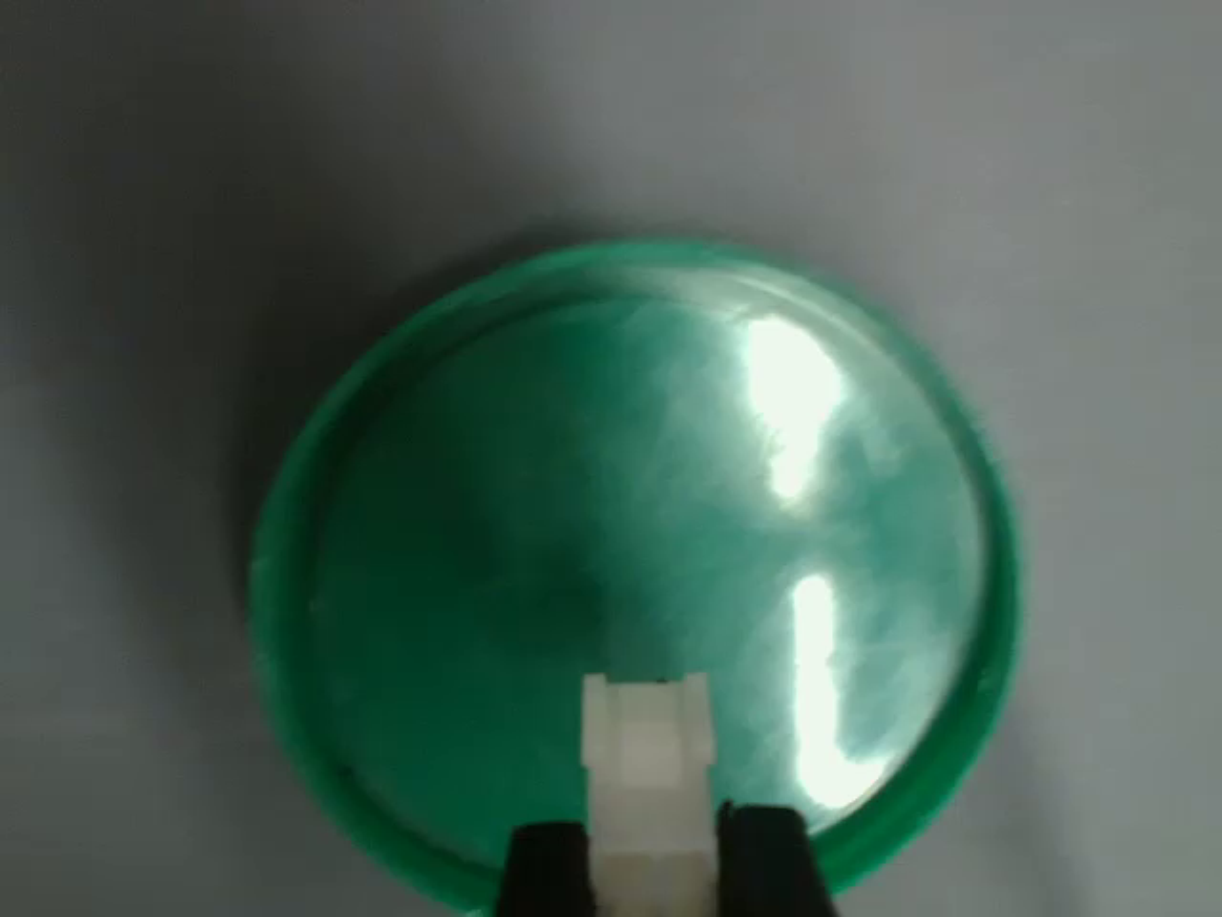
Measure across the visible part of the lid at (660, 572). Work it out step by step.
Actual span ≈ 9.2 cm
Edges: (250, 595), (1017, 553)
Apparent span = √((1017 - 250)² + (595 - 553)²) = 768 px
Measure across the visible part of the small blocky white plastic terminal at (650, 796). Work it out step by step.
Actual span ≈ 1.0 cm
Edges: (591, 799), (709, 795)
Apparent span = √((709 - 591)² + (799 - 795)²) = 118 px
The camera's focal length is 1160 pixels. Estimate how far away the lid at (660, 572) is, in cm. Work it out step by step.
Distance = focal length · actual span / apparent span = 1160 · 9.2 / 768 = 13.9 cm
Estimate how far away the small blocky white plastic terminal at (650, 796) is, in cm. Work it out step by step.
Distance = focal length · actual span / apparent span = 1160 · 1.0 / 118 = 9.8 cm
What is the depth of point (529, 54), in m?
0.127
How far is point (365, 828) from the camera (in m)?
0.148
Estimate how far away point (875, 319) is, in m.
0.132
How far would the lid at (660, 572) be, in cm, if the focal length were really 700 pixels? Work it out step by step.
Distance = focal length · actual span / apparent span = 700 · 9.2 / 768 = 8.4 cm
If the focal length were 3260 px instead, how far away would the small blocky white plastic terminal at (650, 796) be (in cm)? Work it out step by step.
Distance = focal length · actual span / apparent span = 3260 · 1.0 / 118 = 27.6 cm
